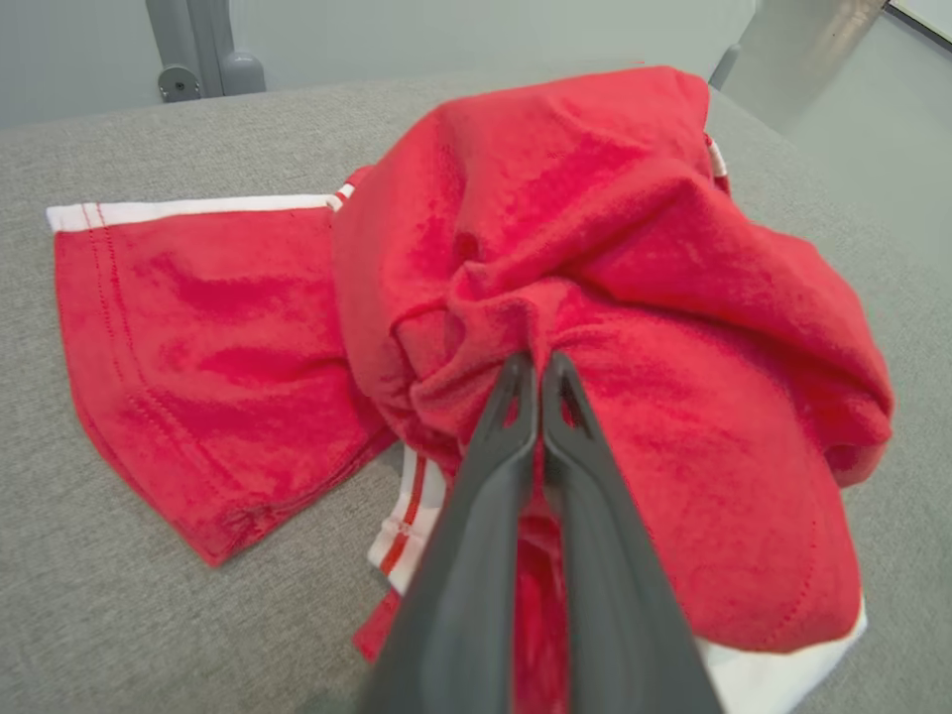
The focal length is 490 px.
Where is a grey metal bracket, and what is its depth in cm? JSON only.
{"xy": [197, 60], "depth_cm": 48.1}
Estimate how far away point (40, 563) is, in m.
0.121
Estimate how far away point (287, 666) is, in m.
0.126
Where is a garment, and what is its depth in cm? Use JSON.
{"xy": [541, 231], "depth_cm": 11.8}
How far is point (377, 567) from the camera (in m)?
0.145
